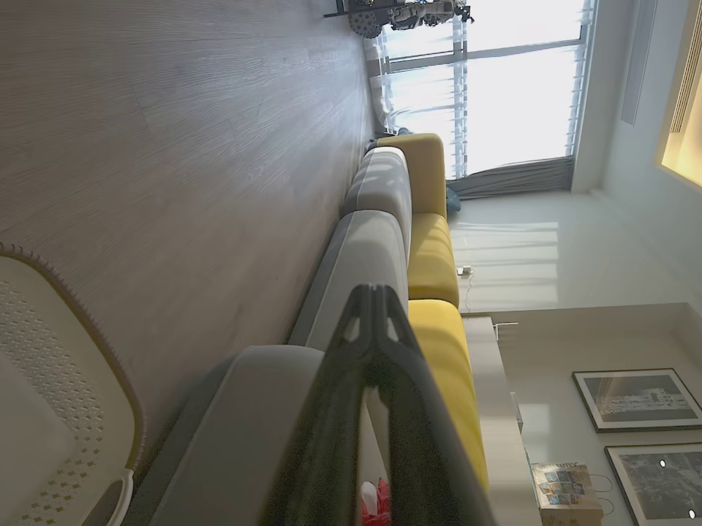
The picture puts the point at (107,164) at a depth of 0.59 meters.
In this image, the depth of the point at (651,32) is roughly 2.91 meters.
Seen from the camera, the point at (96,301) lies at a depth of 0.56 meters.
As the crow flies, the point at (444,315) to the point at (313,69) is 1.43 meters.
Of the two, the point at (313,69) and the point at (191,267), the farther is the point at (313,69).
